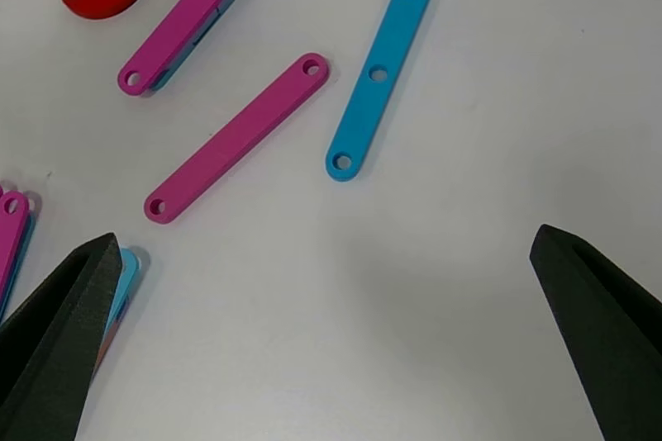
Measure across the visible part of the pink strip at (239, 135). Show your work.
True size ≈ 12.8 cm
Endpoints: (148, 218), (324, 59)
Size in pixels = √((324 - 148)² + (218 - 59)²) = 237 px
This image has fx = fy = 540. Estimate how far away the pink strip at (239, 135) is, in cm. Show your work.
Distance from the camera = focal length × true size / size in pixels = 540 × 12.8 / 237 = 29.2 cm
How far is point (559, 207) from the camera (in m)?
0.25
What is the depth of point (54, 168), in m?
0.32
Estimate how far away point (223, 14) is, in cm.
31.4
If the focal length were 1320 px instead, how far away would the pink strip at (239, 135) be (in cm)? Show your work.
Distance from the camera = focal length × true size / size in pixels = 1320 × 12.8 / 237 = 71.3 cm
